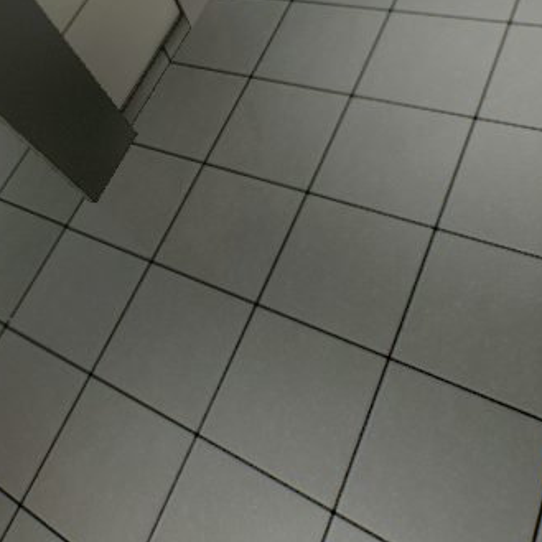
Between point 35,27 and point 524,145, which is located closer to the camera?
point 35,27

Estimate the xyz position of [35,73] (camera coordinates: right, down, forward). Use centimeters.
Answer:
(-88, -73, 180)

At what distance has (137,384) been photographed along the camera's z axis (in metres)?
2.02

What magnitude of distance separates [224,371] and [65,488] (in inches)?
27.8

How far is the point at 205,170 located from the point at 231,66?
591mm

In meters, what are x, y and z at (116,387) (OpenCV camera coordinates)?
(-0.60, 0.43, 2.03)

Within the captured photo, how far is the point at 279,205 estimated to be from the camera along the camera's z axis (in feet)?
7.05

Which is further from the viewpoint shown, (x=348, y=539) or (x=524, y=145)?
(x=524, y=145)

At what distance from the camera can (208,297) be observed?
2076mm

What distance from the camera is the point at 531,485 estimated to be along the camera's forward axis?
65.5 inches

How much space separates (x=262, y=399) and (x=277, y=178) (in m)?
0.88

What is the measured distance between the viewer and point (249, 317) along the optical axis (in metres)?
2.01

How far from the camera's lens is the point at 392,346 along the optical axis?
1.87m

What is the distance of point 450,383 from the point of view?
1.80m

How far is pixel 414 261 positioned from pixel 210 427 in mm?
927

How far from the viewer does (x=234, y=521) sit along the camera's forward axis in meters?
1.79

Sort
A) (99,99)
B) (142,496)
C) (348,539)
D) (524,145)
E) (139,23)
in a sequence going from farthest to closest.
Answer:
(139,23) > (99,99) > (524,145) > (142,496) > (348,539)

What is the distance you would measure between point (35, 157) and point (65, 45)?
85cm

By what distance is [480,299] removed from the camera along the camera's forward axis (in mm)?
1863

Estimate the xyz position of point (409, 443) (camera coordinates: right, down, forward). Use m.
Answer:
(0.41, 0.52, 1.76)

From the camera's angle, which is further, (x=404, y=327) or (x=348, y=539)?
(x=404, y=327)

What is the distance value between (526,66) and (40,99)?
75.3 inches

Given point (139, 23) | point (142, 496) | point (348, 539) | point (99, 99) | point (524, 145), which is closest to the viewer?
point (348, 539)
